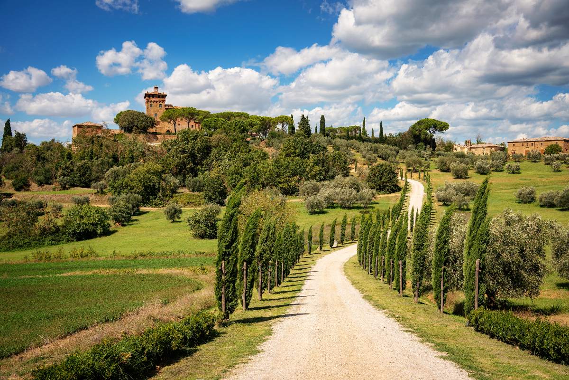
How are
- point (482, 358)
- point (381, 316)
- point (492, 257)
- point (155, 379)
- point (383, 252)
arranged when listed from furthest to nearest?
point (383, 252), point (492, 257), point (381, 316), point (482, 358), point (155, 379)

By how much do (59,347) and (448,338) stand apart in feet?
53.8

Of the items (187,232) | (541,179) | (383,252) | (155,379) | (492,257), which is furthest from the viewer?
(541,179)

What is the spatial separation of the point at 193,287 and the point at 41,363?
15.3 meters

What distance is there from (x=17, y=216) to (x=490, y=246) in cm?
6899

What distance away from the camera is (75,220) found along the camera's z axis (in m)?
60.5

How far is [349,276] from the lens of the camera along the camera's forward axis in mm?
33094

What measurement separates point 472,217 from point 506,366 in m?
9.18

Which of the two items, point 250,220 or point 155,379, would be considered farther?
point 250,220

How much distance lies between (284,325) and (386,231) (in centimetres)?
2045

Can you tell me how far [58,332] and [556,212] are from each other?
64.4m

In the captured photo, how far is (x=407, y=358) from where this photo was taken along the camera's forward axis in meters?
11.5

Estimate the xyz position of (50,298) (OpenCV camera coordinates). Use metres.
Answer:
(-16.82, 7.75, 24.38)

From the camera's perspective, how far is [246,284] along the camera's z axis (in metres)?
19.1

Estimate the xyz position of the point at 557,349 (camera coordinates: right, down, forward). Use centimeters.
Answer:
(900, 526, 1118)

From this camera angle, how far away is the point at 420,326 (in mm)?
16141

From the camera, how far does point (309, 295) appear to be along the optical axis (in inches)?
961

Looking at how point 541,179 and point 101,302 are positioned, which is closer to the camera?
point 101,302

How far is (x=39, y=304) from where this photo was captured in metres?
22.4

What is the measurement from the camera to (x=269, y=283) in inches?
1046

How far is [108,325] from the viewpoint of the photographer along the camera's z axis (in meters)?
17.0

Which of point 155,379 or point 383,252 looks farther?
point 383,252

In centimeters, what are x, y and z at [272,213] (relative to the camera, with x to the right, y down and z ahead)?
(-149, 308, 4356)
